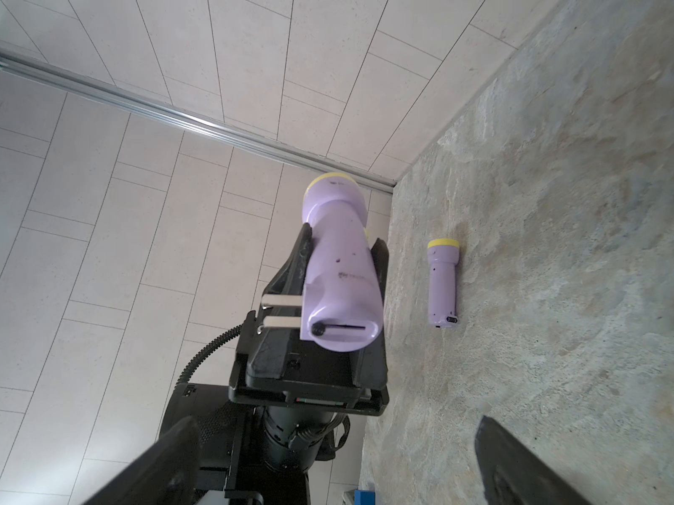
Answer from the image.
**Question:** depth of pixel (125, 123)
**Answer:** approximately 68.5 cm

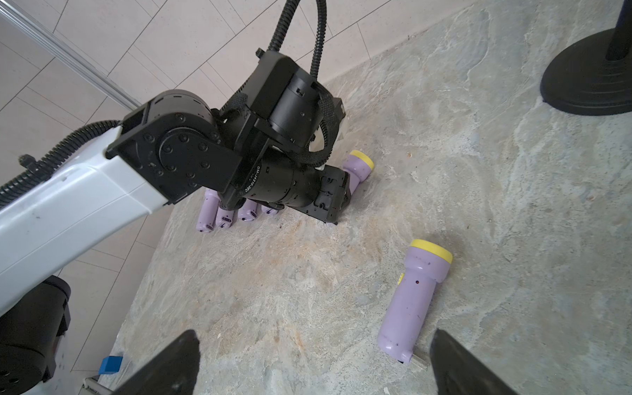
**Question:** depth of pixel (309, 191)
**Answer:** approximately 30.4 cm

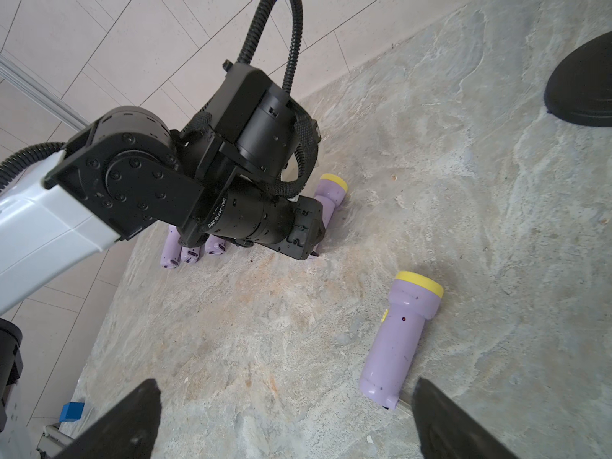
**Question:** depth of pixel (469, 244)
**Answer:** approximately 29.6 cm

